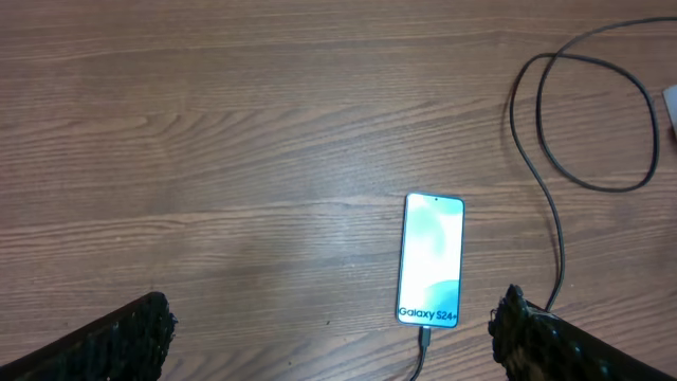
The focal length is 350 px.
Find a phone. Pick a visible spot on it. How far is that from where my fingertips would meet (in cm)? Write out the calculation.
Where the fingertips would meet: pixel (336, 312), depth: about 9.5 cm
Phone: pixel (428, 292), depth: about 41.3 cm
Forward = object depth - fingertip depth = 41.3 - 9.5 = 31.8 cm
Right of the fingertips: about 10.8 cm
Down from the fingertips: about 8.9 cm
Straight-line distance = sqrt(forward^2 + right^2 + down^2) = sqrt(31.8^2 + 10.8^2 + 8.9^2) = 34.7 cm
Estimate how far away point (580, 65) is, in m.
0.50
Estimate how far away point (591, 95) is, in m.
0.49
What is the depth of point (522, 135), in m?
0.47
